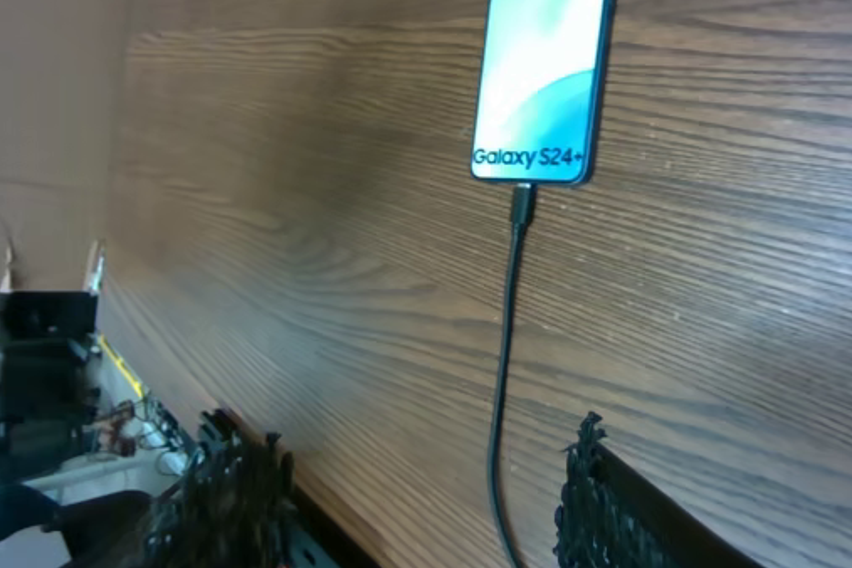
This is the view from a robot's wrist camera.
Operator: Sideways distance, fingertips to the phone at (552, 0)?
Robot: Maybe 0.065 meters right.
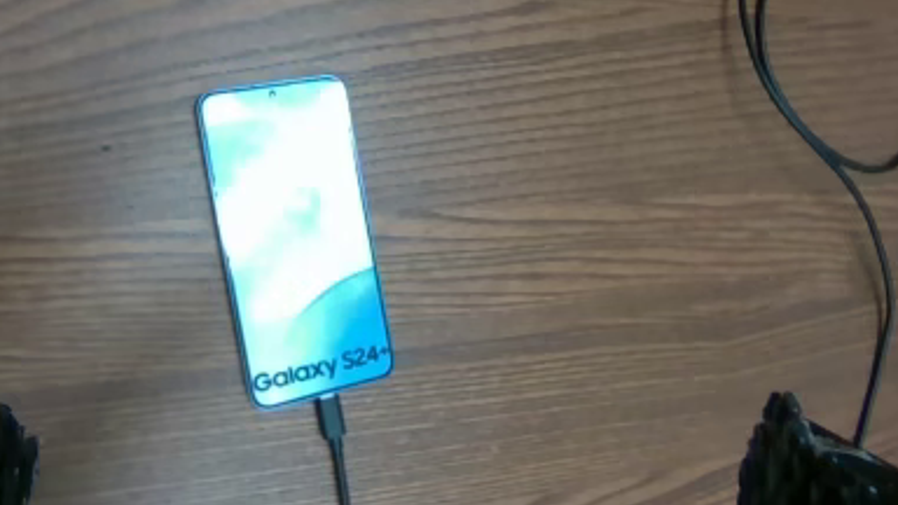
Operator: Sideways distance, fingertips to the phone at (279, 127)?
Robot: Maybe 0.059 meters left.
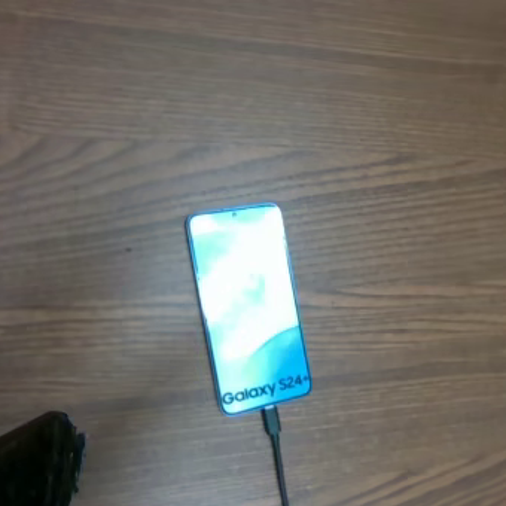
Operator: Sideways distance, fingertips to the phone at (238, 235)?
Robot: Maybe 0.059 meters left.
